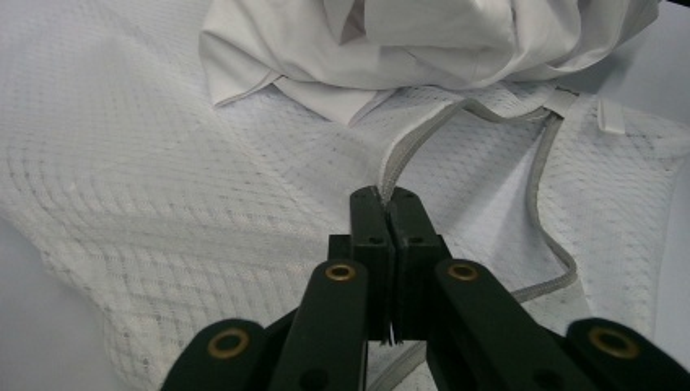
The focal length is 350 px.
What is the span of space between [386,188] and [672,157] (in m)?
0.183

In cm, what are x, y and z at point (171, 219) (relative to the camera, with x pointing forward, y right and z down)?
(16.3, -8.1, 1.1)

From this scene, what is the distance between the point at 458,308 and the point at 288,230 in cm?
11.4

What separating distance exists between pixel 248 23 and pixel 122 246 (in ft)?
0.432

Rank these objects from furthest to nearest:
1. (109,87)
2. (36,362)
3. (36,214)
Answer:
(109,87)
(36,214)
(36,362)

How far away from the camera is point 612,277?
0.157 meters

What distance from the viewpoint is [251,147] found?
19.2cm

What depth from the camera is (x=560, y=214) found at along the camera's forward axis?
175mm

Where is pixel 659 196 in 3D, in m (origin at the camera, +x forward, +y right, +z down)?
(0.182, 0.163, 0.000)

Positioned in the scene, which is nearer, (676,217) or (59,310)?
(59,310)

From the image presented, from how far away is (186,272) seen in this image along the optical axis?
0.151 metres

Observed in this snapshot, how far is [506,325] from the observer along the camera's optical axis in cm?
5.5

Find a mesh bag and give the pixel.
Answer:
[161,178]

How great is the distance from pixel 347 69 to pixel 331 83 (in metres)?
0.012

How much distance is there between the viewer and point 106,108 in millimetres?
204

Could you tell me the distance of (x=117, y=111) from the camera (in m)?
0.203

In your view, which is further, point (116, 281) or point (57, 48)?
point (57, 48)

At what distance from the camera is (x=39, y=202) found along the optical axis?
0.167 metres
